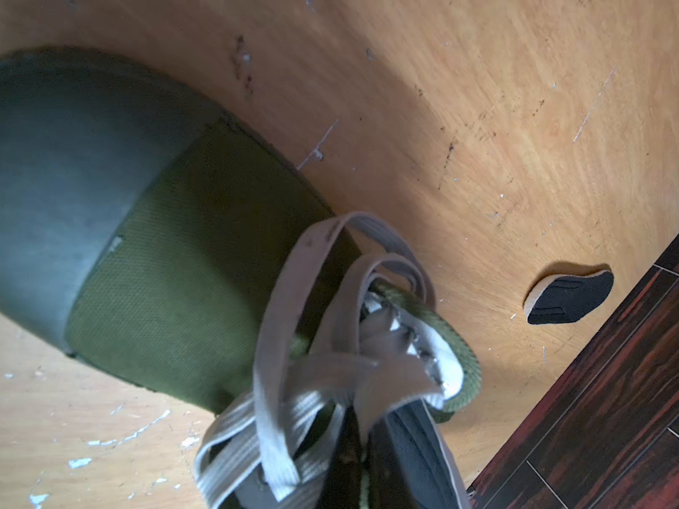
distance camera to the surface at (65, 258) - 0.08 metres
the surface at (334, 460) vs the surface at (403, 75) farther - the surface at (403, 75)
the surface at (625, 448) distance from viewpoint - 0.48 metres
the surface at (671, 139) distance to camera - 0.30 metres
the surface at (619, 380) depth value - 0.51 metres
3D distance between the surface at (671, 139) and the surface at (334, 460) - 0.47 metres
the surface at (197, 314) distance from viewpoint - 0.10 metres
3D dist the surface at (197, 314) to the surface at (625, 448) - 0.75 metres
